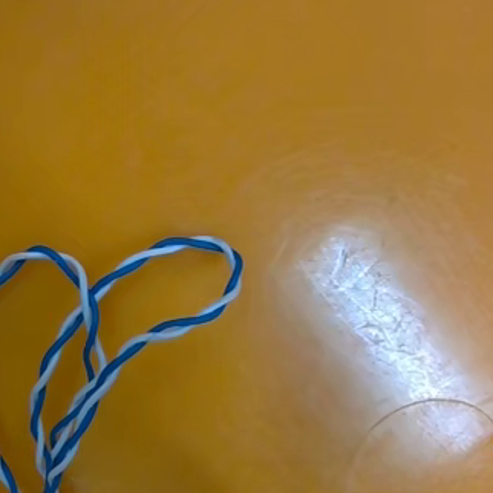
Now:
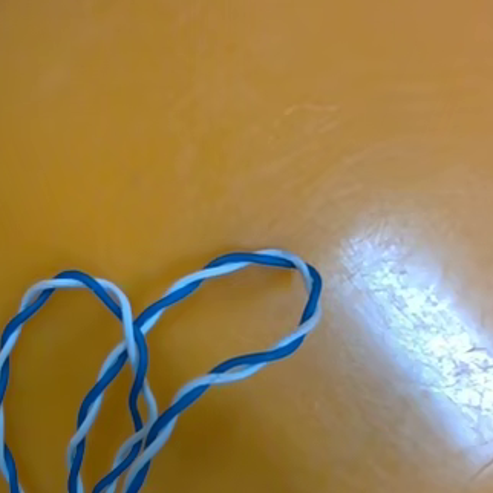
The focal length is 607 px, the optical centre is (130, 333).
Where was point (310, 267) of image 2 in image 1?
[234, 251]
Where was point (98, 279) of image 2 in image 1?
[61, 254]
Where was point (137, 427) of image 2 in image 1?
[89, 378]
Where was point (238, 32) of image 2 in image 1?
[182, 58]
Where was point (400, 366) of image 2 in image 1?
[308, 337]
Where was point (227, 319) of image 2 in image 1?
[167, 291]
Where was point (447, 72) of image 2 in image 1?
[350, 99]
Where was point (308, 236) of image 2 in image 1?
[235, 226]
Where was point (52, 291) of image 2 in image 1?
[23, 262]
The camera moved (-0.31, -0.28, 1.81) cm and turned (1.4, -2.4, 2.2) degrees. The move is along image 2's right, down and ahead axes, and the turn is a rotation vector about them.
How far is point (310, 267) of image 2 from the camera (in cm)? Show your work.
Same point in image 1: (234, 251)
Lens distortion: small
With the camera's turn undone = (234, 251) rotated by (-1.4, 2.4, -2.2) degrees = (257, 261)
Shift in x = 257 − 310 = -53 px
Pixels from centre = 257 − 130 = 127 px
Depth = (focal length × move right − pixels from centre × move ahead) / shift = (607 × (-0.31) − 127 × 1.81) / (-53) = (-188.17 − 229.87) / (-53) = -418.04 / (-53) = 7.9 cm
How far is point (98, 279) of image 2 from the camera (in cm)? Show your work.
Same point in image 1: (61, 254)
Lens distortion: small
With the camera's turn undone = (61, 254) rotated by (-1.4, 2.4, -2.2) degrees = (84, 272)
Shift in x = 84 − 98 = -14 px
Pixels from centre = 84 − 130 = -46 px
Depth = (focal length × move right − pixels from centre × move ahead) / shift = (607 × (-0.31) − (-46) × 1.81) / (-14) = (-188.17 − (-83.26)) / (-14) = -104.91 / (-14) = 7.5 cm
